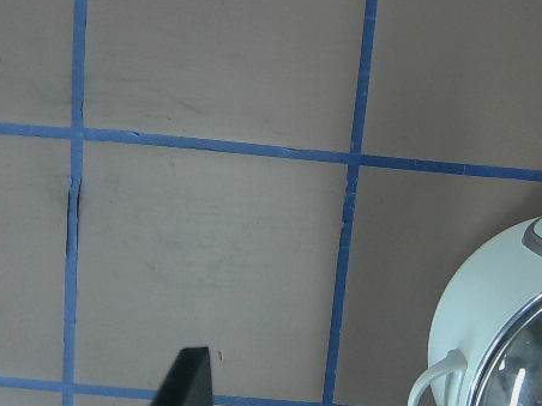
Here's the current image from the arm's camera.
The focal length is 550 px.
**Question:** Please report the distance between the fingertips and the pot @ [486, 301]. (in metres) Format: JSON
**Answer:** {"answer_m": 0.275}

